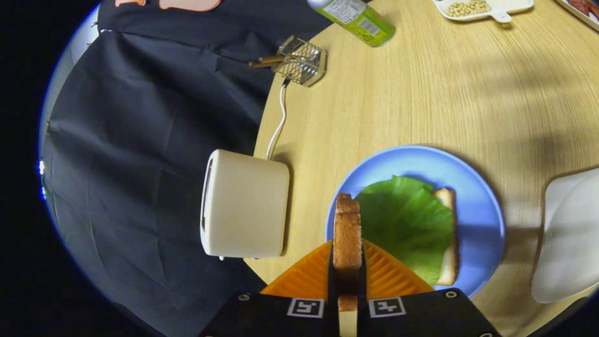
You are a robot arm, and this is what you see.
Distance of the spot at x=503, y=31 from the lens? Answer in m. 0.104 meters
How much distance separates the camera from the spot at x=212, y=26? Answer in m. 0.687 meters
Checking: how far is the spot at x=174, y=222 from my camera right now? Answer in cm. 76.4 centimeters
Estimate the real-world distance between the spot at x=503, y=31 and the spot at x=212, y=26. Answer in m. 1.019 meters
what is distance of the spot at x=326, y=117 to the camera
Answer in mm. 383 millimeters
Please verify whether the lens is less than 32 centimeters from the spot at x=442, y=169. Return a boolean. true
